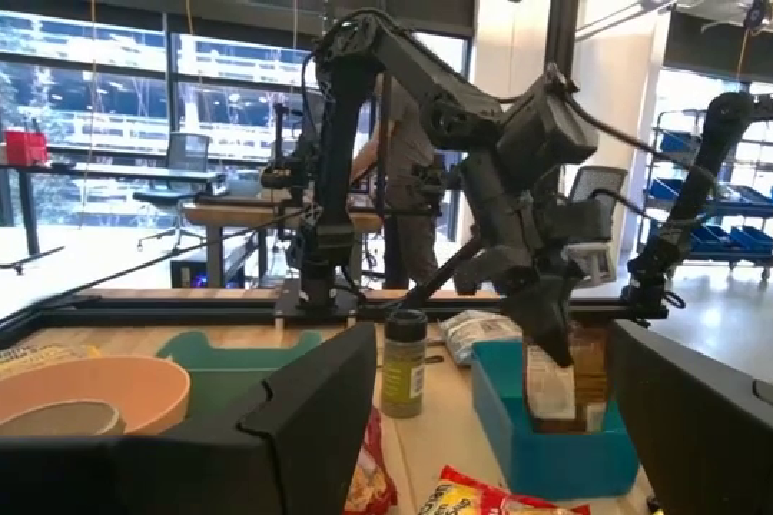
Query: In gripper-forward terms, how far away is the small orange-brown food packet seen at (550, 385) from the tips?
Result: 248 mm.
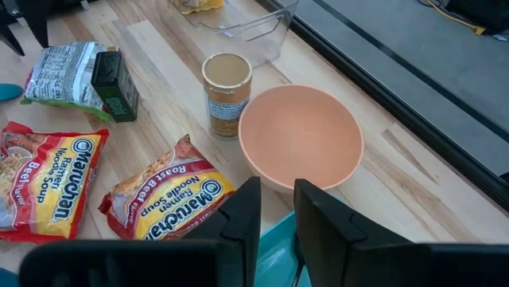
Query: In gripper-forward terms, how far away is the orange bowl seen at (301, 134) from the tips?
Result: 256 mm.
